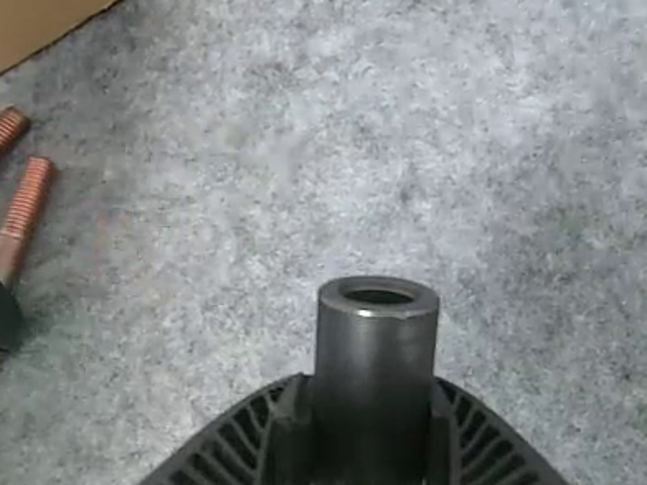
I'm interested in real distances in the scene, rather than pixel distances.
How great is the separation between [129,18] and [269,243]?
0.107 m

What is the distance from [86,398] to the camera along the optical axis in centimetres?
23.9

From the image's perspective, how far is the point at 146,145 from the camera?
0.262m

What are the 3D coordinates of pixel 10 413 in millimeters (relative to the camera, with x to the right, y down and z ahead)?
(-97, 54, 245)

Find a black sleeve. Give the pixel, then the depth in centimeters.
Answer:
(377, 334), 11.6 centimeters

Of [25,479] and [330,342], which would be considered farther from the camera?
[25,479]

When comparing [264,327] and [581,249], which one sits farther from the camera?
[264,327]

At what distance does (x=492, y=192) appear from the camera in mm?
217

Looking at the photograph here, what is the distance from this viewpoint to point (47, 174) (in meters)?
0.265

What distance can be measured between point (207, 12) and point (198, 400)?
13.6 cm

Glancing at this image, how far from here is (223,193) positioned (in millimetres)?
246

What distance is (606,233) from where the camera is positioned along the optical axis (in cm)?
20.3

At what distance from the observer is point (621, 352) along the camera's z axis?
0.629ft

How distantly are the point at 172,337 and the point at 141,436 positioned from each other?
3.1cm

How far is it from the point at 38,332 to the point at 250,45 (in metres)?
0.117

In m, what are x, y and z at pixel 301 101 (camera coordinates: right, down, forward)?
(-0.007, -0.046, 0.248)

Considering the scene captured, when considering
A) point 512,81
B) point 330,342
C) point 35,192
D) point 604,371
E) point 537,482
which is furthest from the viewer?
point 35,192

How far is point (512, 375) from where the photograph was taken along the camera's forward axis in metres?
0.199
